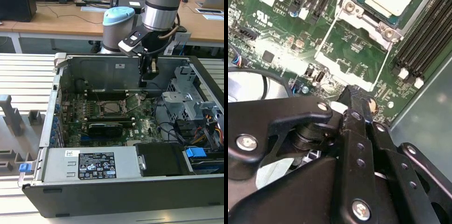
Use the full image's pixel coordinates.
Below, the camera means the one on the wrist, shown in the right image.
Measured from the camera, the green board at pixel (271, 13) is 0.220 meters away.
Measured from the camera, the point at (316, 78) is 0.238 meters away.
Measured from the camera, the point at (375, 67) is 0.245 meters away.
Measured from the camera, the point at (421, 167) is 0.109 meters away.
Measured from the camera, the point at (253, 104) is 0.088 meters away.
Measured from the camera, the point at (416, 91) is 0.258 meters away.
